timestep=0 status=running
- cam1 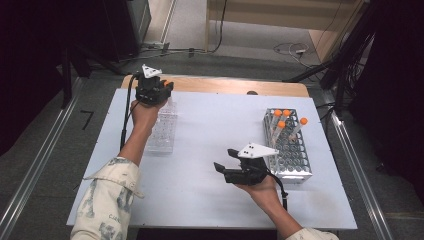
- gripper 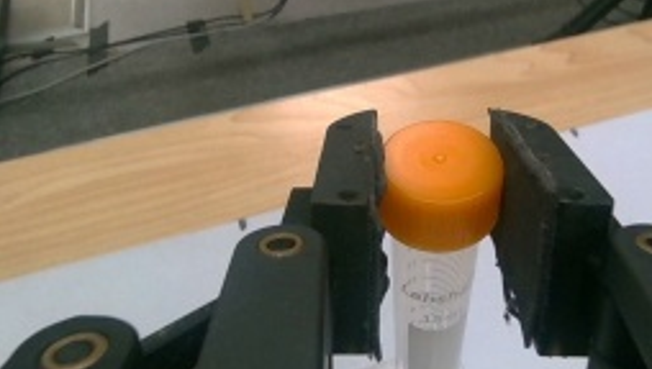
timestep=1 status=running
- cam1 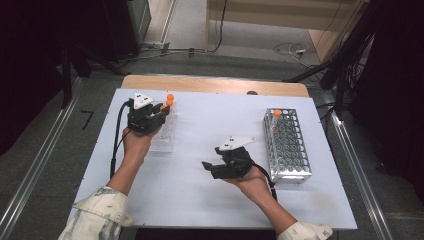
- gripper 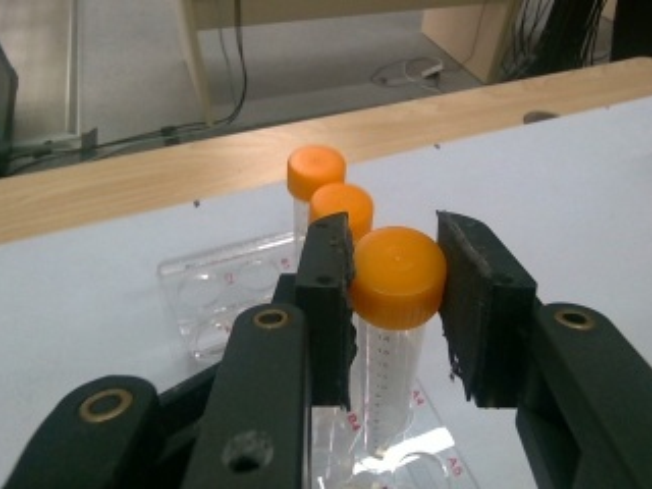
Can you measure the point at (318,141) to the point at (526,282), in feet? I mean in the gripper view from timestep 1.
1.1 feet

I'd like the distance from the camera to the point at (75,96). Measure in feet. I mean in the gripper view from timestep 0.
4.5 feet

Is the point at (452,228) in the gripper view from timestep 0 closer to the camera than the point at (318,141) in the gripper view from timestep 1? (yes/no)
yes

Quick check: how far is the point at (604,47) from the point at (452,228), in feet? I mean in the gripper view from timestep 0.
1.3 feet

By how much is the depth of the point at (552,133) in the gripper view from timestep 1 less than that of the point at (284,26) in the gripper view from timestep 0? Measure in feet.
3.7 feet

